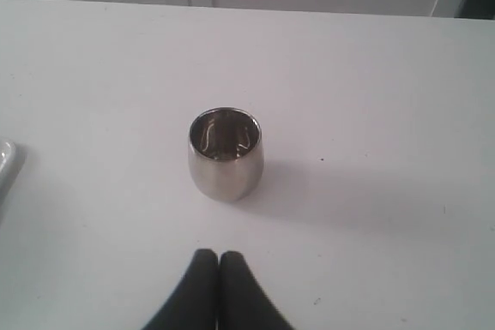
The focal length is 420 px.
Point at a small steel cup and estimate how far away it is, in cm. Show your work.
Location: (225, 142)
Edges: (226, 108), (226, 201)
Span in pixels = 201 - 108 = 93 px
Physical span ≈ 9.2 cm
Depth = focal length · physical span / span in pixels = 420 · 9.2 / 93 = 41.5 cm
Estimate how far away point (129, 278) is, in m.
0.40
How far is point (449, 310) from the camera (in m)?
0.36
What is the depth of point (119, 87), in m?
0.56
